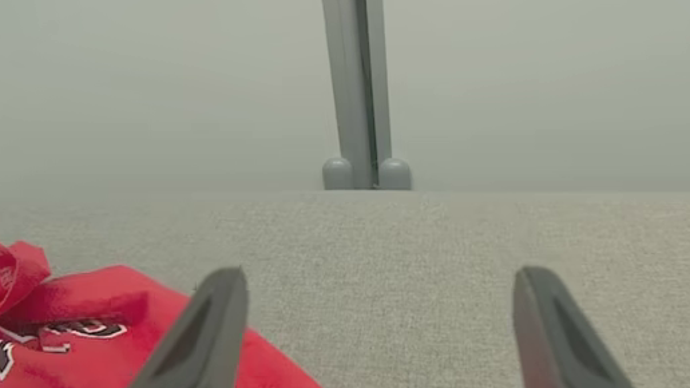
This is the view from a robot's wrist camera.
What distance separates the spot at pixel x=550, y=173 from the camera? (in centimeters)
I'd estimate 78.4 cm.
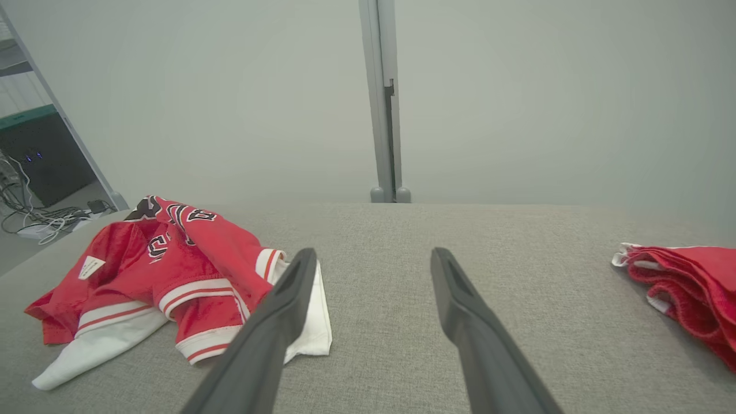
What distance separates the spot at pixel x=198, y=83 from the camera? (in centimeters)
I'd estimate 74.5 cm.
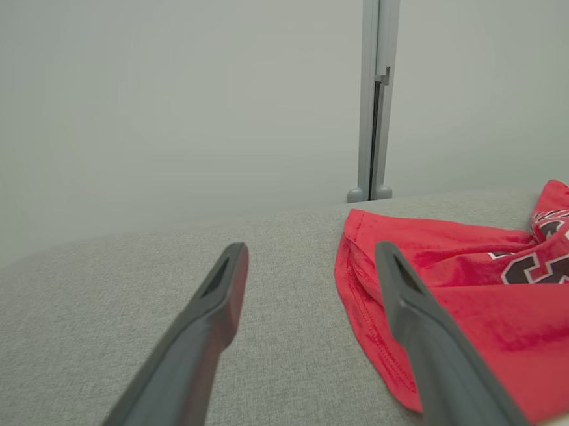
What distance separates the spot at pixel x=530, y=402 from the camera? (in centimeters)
I'd estimate 15.5 cm.
